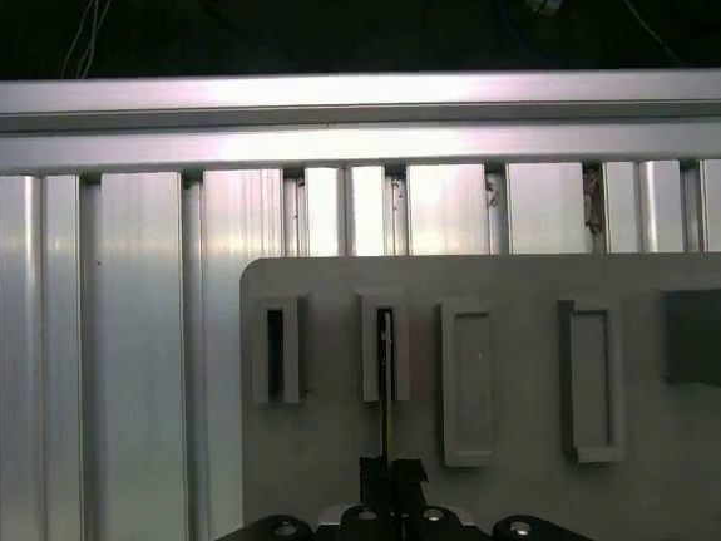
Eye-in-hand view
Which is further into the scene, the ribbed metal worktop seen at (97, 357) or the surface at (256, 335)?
My answer is the ribbed metal worktop seen at (97, 357).
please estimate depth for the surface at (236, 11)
The depth is 105 centimetres.
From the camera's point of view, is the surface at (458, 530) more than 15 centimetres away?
No
